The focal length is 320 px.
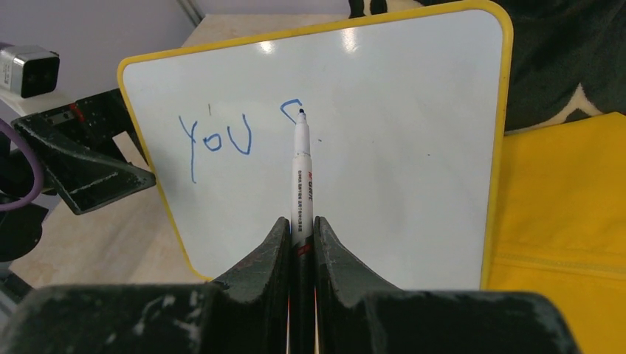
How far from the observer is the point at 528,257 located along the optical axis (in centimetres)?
30.0

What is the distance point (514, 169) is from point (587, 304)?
0.457 feet

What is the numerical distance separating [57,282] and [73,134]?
33.6cm

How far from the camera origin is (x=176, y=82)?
0.31 metres

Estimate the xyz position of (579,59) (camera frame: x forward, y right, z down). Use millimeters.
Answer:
(287, 242, -109)

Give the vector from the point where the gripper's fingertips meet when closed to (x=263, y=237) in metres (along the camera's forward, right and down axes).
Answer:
(0.208, -0.051, 0.045)

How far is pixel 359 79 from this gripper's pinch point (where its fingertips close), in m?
0.14

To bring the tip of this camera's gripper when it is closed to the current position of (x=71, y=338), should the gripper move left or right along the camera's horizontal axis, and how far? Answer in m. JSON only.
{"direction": "left", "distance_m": 0.019}

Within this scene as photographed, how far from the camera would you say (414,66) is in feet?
0.74

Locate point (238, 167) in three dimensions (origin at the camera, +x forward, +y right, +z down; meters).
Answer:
(0.326, -0.077, -0.012)

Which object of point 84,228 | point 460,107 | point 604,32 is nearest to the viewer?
point 460,107

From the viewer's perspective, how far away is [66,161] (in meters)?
0.30

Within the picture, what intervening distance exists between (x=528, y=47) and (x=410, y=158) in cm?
15.7

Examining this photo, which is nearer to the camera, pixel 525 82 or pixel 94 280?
pixel 525 82

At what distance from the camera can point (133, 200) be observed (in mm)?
568

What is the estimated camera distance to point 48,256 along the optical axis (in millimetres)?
563

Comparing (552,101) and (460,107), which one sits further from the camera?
(552,101)

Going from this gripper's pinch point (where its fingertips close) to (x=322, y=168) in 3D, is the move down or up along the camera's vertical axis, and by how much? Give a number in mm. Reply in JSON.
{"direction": "up", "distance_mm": 30}

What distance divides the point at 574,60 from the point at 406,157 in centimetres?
18.9

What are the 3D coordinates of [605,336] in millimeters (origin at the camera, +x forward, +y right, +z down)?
(254, 235, 127)

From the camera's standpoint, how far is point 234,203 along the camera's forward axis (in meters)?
0.35

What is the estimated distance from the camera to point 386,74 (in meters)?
0.24

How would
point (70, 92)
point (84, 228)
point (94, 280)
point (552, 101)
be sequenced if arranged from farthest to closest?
point (70, 92)
point (84, 228)
point (94, 280)
point (552, 101)

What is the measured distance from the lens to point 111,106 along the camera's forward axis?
1.211ft

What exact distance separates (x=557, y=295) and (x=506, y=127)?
18.4 centimetres

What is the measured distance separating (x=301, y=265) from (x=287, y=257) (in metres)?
0.02

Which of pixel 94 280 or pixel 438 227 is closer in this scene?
pixel 438 227
